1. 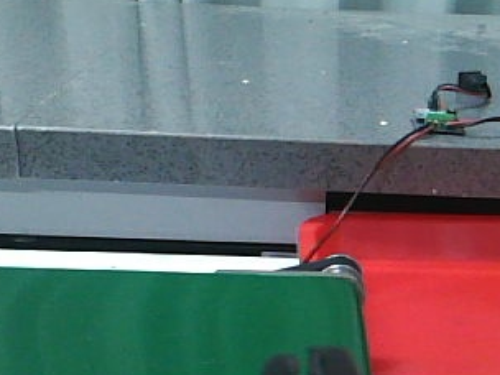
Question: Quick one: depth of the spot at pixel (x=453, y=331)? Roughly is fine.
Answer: 51 cm

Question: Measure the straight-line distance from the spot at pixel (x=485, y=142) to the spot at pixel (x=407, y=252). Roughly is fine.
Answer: 10 cm

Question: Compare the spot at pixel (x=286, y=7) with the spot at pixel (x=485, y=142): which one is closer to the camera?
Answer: the spot at pixel (x=485, y=142)

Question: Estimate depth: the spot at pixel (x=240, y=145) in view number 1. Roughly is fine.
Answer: 57 cm

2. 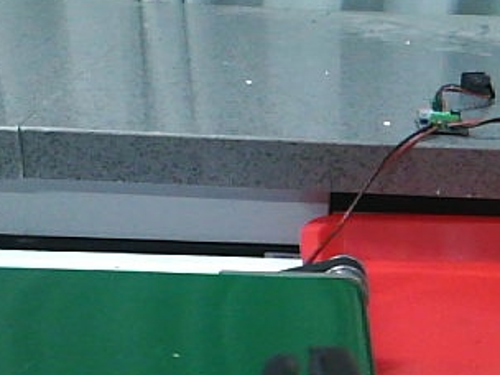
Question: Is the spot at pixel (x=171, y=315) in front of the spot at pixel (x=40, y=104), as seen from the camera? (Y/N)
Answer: Y

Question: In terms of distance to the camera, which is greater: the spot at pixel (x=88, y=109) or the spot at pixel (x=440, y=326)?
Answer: the spot at pixel (x=88, y=109)

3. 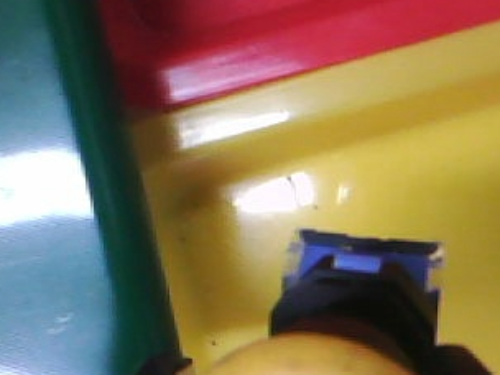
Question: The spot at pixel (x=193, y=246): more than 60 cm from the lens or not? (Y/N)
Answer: N

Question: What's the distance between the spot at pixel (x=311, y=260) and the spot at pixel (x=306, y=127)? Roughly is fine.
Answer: 11 cm

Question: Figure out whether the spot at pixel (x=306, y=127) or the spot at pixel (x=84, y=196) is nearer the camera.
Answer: the spot at pixel (x=84, y=196)

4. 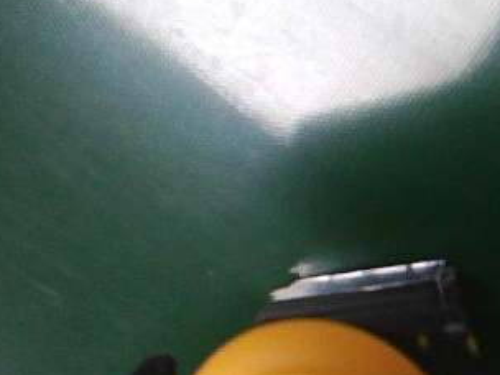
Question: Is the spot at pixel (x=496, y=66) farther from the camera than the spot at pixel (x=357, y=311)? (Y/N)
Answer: Y

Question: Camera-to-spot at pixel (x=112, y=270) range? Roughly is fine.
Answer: 18 cm

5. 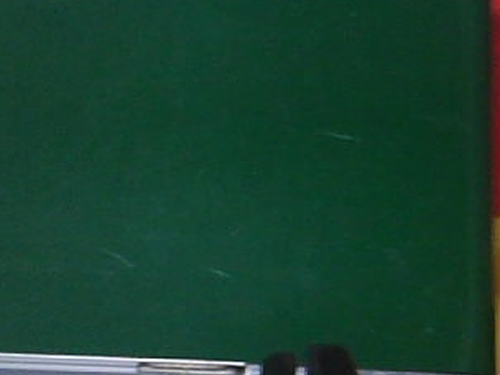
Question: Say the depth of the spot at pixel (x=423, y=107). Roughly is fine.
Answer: 28 cm

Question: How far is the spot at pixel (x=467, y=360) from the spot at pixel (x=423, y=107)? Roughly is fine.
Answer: 9 cm

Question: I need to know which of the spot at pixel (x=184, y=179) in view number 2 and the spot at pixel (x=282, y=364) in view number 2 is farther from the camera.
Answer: the spot at pixel (x=184, y=179) in view number 2

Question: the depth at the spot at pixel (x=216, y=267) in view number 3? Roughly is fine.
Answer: 27 cm

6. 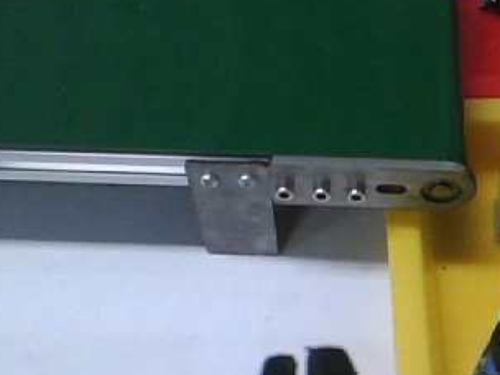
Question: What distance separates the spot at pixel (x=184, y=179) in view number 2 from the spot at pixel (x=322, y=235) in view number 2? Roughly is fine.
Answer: 11 cm

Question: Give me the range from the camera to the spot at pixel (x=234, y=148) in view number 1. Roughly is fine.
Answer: 57 cm

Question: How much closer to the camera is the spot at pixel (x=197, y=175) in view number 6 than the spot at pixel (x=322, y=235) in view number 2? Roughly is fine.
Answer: 25 cm

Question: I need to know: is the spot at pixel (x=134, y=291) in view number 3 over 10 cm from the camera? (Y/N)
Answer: Y

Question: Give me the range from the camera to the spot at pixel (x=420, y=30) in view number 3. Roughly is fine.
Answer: 24 cm

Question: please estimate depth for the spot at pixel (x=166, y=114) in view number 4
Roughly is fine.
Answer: 18 cm

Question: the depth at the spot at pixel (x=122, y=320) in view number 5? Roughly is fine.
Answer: 26 cm

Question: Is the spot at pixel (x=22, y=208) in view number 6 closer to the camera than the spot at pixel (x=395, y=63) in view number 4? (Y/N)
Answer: N

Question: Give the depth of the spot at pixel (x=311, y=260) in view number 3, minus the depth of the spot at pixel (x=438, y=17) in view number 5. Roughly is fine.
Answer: -15 cm

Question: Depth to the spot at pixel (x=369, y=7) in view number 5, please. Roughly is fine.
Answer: 29 cm

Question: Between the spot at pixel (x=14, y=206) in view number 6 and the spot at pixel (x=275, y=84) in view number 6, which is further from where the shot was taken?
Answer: the spot at pixel (x=14, y=206) in view number 6

